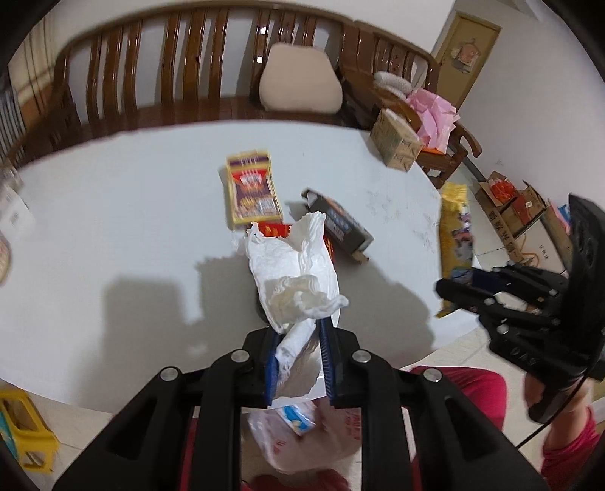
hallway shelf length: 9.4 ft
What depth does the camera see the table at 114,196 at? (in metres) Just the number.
0.251
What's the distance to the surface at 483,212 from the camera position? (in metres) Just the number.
1.546
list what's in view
A white table with a few packets and small boxes, a white plastic bag, a wooden bench with a beige cushion, cardboard boxes, a yellow plastic stool and black grippers.
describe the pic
A black gripper holds a crumpled white bag at the edge of a table while a second gripper on the right holds up a yellow packet, in a room with a long wooden bench.
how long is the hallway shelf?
9.4 ft
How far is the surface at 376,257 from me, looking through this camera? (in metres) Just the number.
0.292
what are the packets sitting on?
a white tabletop
